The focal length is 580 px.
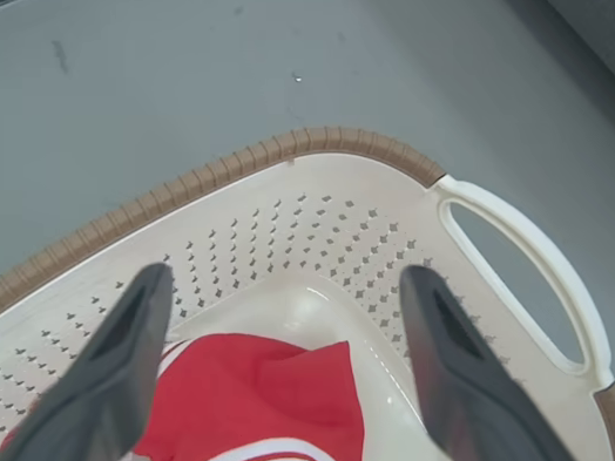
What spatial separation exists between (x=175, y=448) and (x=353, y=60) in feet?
1.074

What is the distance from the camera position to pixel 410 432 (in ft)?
1.131

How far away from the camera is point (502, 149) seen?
47.0 cm

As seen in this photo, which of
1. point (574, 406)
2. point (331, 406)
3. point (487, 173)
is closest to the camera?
point (574, 406)

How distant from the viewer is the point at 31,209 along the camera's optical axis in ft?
1.180

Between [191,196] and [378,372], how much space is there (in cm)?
17.8

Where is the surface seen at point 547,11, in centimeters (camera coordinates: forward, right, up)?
(52.3, 21.4, 19.5)

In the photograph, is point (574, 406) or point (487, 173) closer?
point (574, 406)

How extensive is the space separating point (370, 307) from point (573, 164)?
0.810 ft

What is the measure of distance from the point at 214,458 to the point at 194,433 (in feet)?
0.053

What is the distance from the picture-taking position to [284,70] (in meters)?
0.442

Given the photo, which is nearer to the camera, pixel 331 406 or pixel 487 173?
pixel 331 406

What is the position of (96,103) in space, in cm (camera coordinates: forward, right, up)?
(39.5, -14.5, 8.7)

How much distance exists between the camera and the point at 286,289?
0.372m

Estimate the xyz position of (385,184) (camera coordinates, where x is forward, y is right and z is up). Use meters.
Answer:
(0.286, 0.039, 0.022)

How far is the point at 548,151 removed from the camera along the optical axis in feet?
1.574

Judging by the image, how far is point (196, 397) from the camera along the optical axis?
0.896 ft

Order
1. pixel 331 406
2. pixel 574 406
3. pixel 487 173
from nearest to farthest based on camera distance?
pixel 574 406
pixel 331 406
pixel 487 173

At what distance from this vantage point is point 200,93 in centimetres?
41.8

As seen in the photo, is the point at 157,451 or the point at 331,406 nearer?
the point at 157,451

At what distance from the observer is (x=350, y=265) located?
0.340 meters

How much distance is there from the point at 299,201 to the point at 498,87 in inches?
10.27

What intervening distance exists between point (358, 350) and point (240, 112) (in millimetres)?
192
